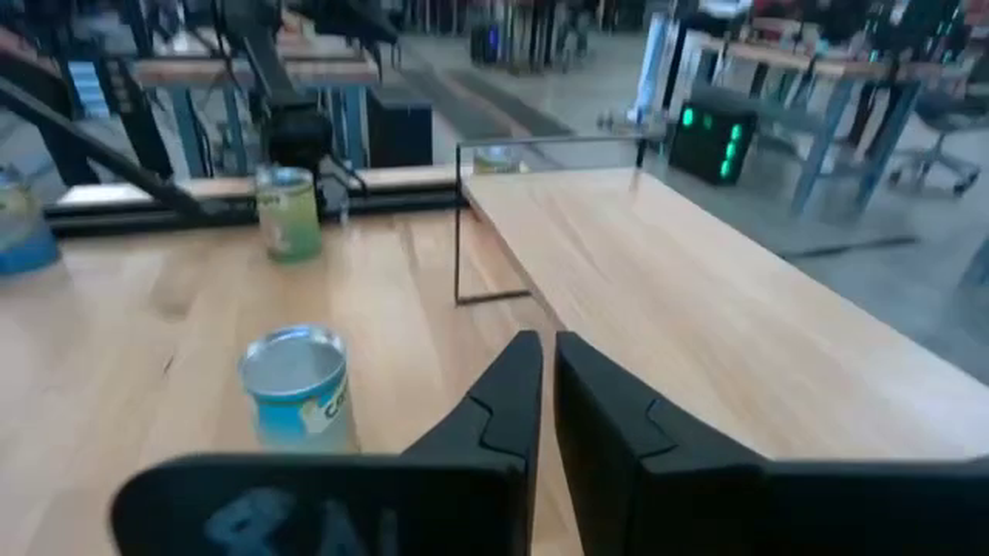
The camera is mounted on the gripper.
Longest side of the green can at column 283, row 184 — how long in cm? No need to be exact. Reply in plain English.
About 11 centimeters, I think.
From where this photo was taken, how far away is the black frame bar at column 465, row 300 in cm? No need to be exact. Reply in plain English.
Approximately 57 centimeters.
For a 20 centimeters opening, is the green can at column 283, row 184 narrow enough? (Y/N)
Y
